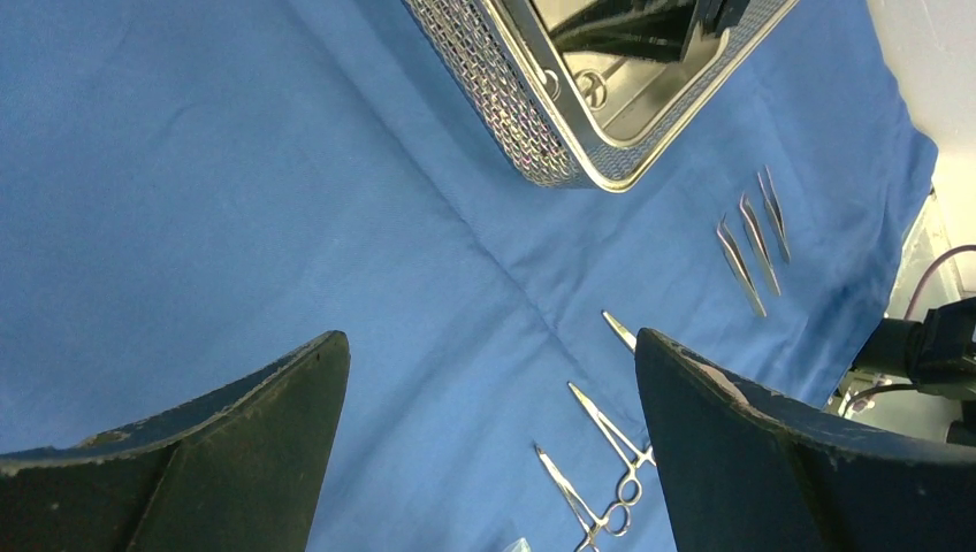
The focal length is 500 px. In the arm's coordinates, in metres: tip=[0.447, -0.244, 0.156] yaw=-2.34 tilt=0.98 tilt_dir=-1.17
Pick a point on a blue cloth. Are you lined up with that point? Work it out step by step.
Blue cloth: pixel (266, 194)
Going straight down, the gripper lands at: (362, 308)
Error right in the picture ~ -0.048 m
Error up in the picture ~ 0.058 m
Picture right, in the arm's axes = (cos(yaw), sin(yaw)) = (cos(-2.34), sin(-2.34)) = (-0.696, -0.718)
Picture up, in the arm's axes = (-sin(yaw), cos(yaw)) = (0.718, -0.696)
Move = error right * picture right + error up * picture up = -0.048 * (-0.696, -0.718) + 0.058 * (0.718, -0.696) = (0.075, -0.006) m
New position = tip + move = (0.447, -0.244) + (0.075, -0.006) = (0.522, -0.250) m
Length of the move = sqrt(0.075**2 + (-0.006)**2) = 0.075 m
Lined up (within 0.02 m)? 0.075 >= 0.02, so no
